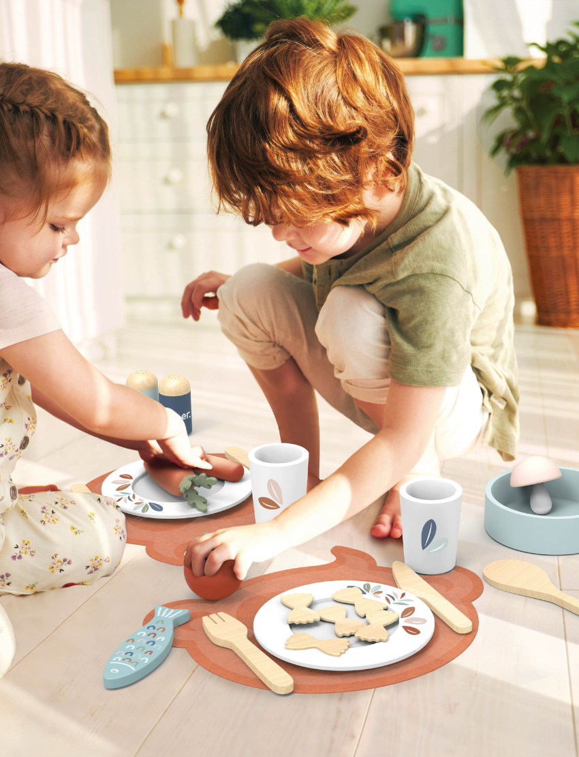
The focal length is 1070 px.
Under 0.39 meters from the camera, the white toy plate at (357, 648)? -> No.
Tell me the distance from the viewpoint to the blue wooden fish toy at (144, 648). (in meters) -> Roughly 0.915 meters.
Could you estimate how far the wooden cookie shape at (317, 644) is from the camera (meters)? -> Roughly 0.902 meters.
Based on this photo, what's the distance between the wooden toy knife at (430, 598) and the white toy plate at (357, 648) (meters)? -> Roughly 0.107 meters.
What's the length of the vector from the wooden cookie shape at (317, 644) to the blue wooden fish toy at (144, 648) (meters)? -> Roughly 0.149 meters.
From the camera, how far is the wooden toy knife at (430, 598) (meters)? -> Roughly 0.976 meters.
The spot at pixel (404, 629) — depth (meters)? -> Roughly 0.924 meters.
